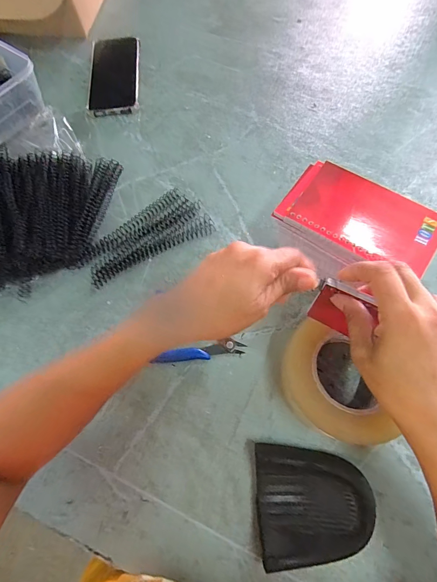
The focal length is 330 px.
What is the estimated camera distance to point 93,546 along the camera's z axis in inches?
12.76

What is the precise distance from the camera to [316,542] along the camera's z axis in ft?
0.983

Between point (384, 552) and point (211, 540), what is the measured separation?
6.33 inches

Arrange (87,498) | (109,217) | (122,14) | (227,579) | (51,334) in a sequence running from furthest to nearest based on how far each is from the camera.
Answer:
(122,14), (109,217), (51,334), (87,498), (227,579)

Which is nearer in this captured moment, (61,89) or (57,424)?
(57,424)

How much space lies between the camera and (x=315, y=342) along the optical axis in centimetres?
32.5

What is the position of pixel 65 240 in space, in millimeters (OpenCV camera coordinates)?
(-187, -62, 408)

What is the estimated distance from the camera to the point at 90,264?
1.395ft

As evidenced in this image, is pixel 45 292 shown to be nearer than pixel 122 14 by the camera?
Yes

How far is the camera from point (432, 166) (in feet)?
1.530

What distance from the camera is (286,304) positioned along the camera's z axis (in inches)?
15.93

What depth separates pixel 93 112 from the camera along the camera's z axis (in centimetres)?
53.6

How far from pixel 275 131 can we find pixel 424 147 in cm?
21.4

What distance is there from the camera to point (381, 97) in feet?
1.719

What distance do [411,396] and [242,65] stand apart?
1.908ft

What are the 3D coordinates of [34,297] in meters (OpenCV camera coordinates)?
(-0.232, 0.008, 0.421)

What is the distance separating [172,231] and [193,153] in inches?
5.50

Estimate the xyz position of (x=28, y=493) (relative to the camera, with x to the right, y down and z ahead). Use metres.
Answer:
(-0.196, 0.209, 0.344)

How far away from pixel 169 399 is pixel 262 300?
190mm

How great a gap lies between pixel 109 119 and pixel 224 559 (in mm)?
601

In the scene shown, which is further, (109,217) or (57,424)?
(109,217)

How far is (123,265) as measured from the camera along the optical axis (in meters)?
0.427

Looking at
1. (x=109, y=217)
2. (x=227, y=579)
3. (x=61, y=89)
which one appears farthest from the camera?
(x=61, y=89)
